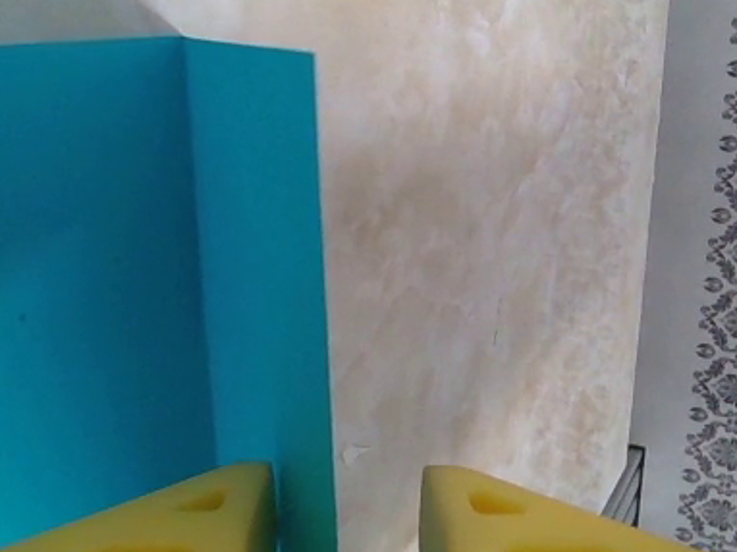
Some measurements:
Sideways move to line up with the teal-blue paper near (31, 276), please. It comes to 5.3 centimeters left.
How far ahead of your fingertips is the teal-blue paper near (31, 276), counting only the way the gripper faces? Looks like 3.9 centimeters.
